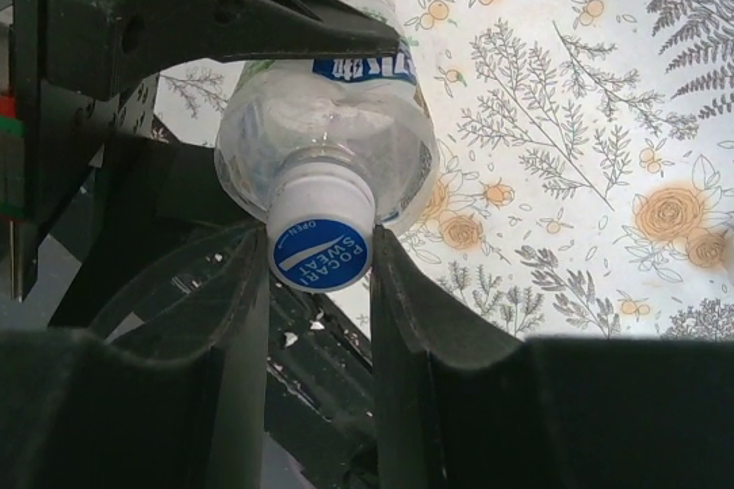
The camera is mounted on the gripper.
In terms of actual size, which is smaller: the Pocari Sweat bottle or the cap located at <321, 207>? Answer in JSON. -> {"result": "cap"}
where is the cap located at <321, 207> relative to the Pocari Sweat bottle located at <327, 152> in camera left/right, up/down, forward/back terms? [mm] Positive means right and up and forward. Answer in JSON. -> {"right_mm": -1, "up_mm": -15, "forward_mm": -18}
